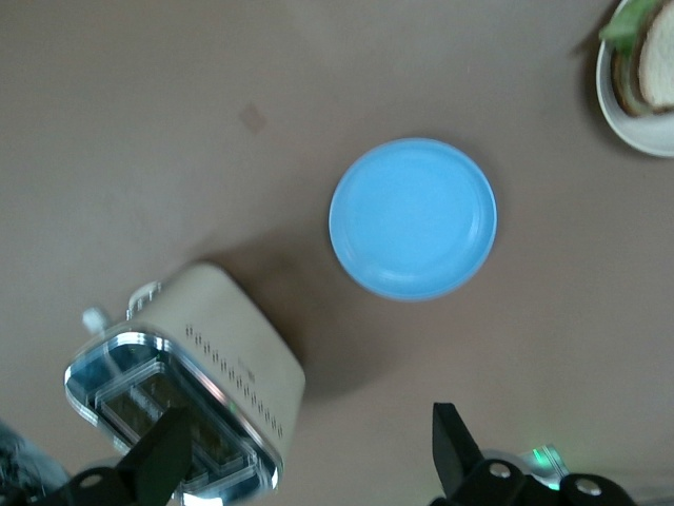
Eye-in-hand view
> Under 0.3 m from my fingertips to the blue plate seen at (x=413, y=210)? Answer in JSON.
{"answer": false}
